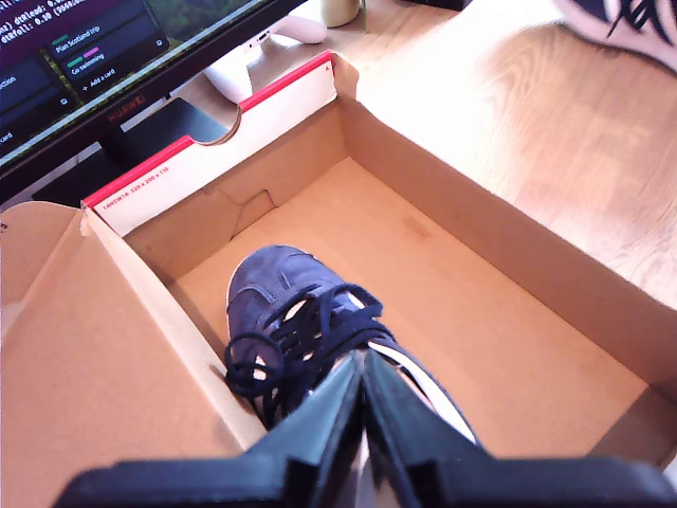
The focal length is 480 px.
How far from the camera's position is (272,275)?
0.331 m

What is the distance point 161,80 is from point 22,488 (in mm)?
285

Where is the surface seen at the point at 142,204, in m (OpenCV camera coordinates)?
(-0.143, -0.041, 0.330)

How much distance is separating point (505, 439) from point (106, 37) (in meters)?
0.371

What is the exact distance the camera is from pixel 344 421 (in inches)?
3.75

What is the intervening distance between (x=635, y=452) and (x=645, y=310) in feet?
0.294

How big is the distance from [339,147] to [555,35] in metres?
0.291

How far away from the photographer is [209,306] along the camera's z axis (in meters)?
0.384

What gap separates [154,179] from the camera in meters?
0.325

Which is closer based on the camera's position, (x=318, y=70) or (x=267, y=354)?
(x=267, y=354)

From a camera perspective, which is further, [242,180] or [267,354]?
[242,180]

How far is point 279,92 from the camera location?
348mm

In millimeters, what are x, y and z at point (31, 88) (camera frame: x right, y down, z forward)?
(-204, -112, 306)

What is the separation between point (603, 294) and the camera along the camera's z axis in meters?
0.289

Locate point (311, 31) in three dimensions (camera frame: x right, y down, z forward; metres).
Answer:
(-0.046, -0.273, 0.563)

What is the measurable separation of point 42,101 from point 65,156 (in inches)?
1.51

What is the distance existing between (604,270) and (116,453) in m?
0.281

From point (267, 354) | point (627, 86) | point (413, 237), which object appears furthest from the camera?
point (627, 86)

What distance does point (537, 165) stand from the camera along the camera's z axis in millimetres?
427

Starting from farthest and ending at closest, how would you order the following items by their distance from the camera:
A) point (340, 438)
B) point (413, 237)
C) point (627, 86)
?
point (627, 86)
point (413, 237)
point (340, 438)

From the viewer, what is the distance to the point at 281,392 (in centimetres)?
25.6

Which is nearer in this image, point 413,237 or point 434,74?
point 413,237

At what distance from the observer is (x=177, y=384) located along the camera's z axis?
233mm
